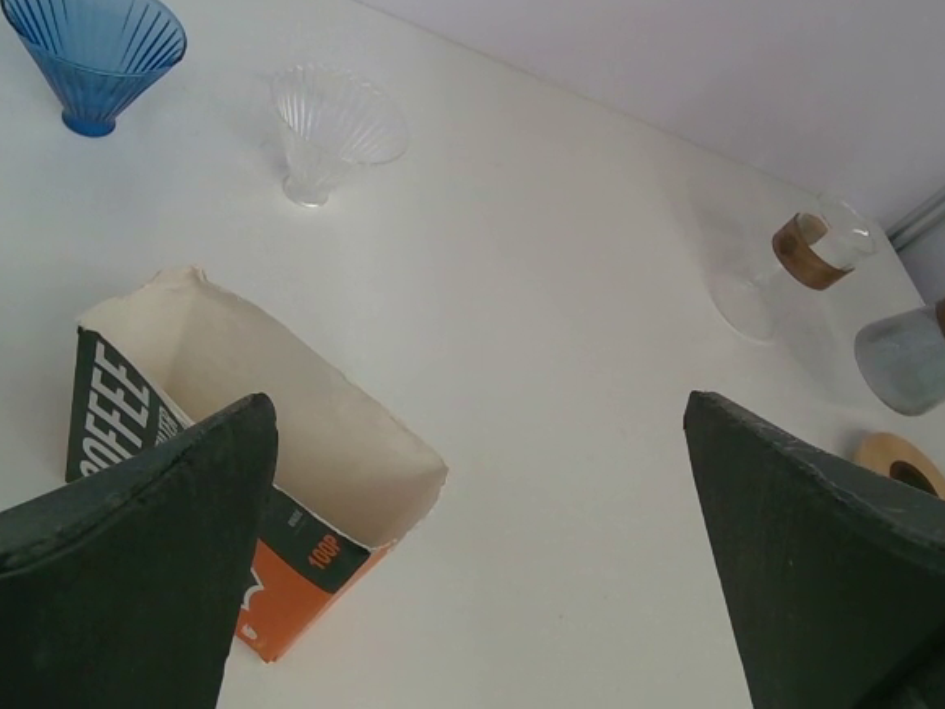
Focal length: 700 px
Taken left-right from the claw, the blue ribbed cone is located 234 mm to the left.
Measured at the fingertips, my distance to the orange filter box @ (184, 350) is 195 mm.
